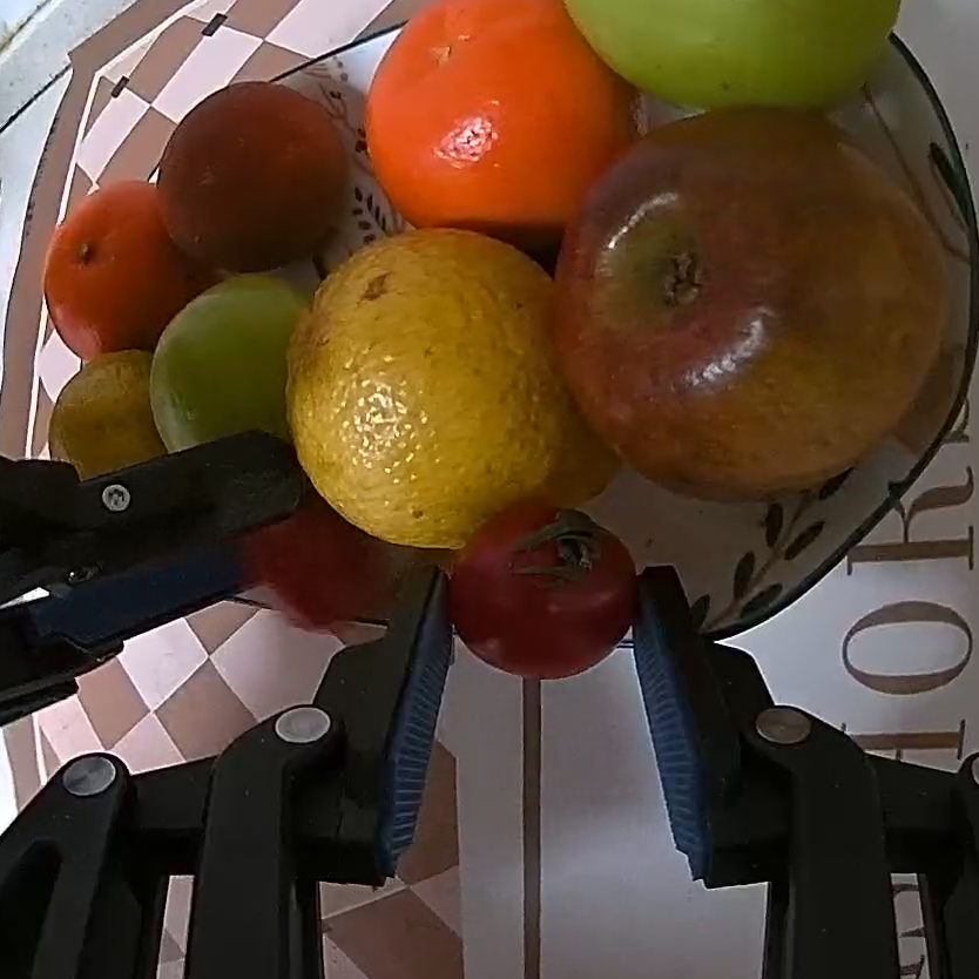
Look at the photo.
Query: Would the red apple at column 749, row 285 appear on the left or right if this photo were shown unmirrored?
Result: right
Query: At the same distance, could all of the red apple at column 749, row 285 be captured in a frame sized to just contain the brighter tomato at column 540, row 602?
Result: no
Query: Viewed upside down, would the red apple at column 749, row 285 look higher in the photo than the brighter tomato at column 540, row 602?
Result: no
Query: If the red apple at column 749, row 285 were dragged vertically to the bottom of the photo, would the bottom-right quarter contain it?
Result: yes
